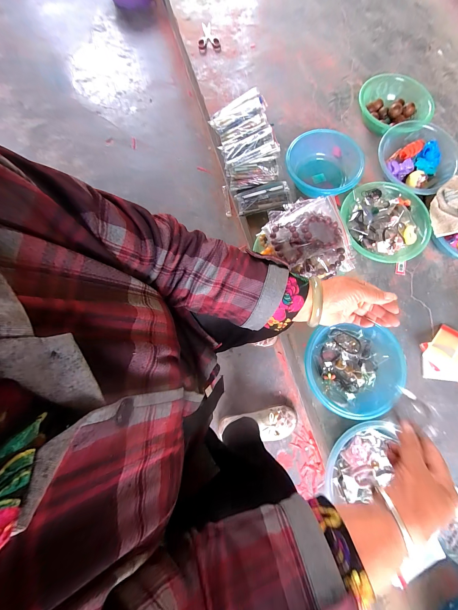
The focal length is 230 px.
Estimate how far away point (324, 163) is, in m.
0.649
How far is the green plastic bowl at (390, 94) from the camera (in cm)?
75.8
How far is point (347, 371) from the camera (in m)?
0.522
